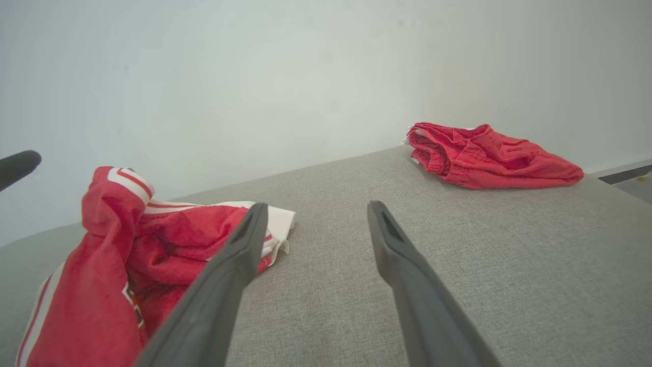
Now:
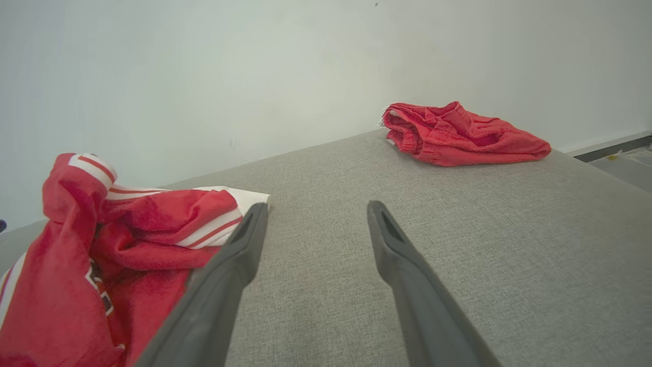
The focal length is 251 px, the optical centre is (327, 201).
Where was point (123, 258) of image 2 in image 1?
[155, 272]
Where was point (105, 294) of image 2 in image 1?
[136, 307]
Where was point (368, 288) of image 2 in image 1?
[397, 315]
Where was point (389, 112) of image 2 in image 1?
[414, 131]
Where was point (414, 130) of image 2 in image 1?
[441, 151]
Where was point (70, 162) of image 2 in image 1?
[109, 176]
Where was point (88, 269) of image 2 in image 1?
[125, 284]
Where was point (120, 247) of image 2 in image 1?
[153, 262]
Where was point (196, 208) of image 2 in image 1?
[227, 225]
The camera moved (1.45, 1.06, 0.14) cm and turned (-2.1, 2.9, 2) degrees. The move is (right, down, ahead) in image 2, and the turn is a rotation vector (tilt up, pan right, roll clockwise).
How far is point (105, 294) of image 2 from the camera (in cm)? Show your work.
Same point in image 1: (136, 307)
Lens distortion: too large to triangulate
Depth by eye ~ 17.0 cm
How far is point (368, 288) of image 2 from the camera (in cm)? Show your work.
Same point in image 1: (397, 315)
Lens distortion: small
Without the rotation = (397, 315) rotated by (2.1, -2.9, -2) degrees = (386, 300)
Shift in x = 386 - 368 = 18 px
Pixels from centre = 386 - 327 = 59 px
Depth = (focal length * move right - pixels from centre * move ahead) / shift = (251 * 1.45 - 59 * 0.14) / 18 = (363.95 - 8.26) / 18 = 355.69 / 18 = 19.8 cm
